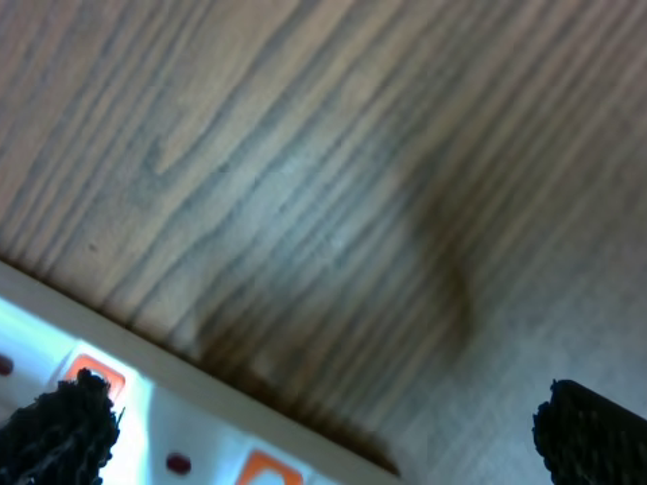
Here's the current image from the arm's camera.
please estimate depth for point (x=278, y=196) Around 13.0 cm
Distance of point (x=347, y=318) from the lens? Around 13.0 cm
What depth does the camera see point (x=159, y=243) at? Around 13.5 cm
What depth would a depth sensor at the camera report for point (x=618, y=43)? Around 11.5 cm
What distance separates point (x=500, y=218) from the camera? Around 12.2 cm
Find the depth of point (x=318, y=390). Around 13.2 cm
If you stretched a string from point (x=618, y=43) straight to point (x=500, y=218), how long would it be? Around 5.6 cm
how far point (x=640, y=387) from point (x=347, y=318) Around 8.6 cm
